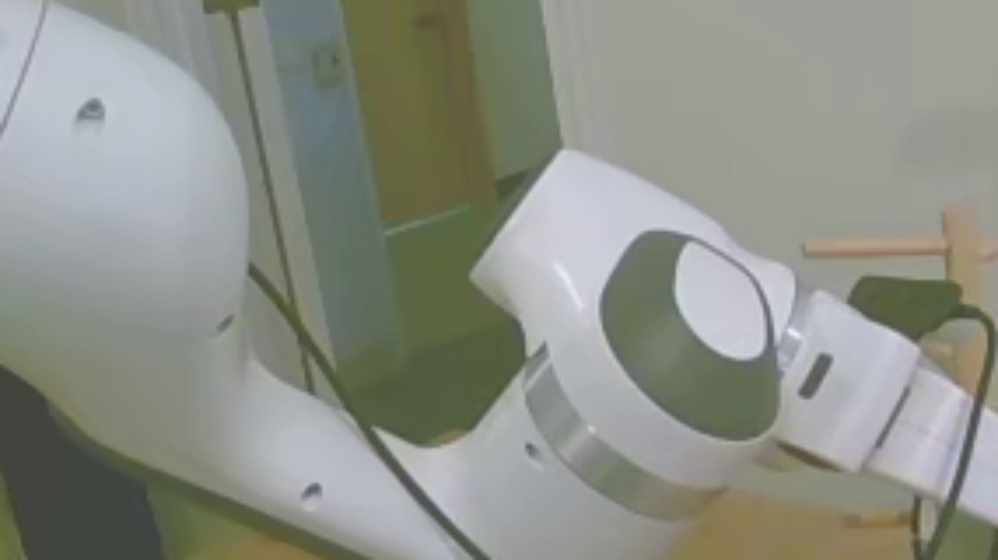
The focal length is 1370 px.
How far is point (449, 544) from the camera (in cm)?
55.5
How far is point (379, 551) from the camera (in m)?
0.546
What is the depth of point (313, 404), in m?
0.550
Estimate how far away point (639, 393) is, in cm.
50.5
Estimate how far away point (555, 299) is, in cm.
54.8
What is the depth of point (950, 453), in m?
0.574
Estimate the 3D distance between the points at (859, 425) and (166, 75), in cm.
30.3
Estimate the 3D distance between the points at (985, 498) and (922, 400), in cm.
4.8
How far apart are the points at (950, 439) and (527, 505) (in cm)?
17.9
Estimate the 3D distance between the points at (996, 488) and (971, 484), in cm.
1.1
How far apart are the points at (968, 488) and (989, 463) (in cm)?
1.4
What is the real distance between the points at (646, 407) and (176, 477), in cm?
17.4
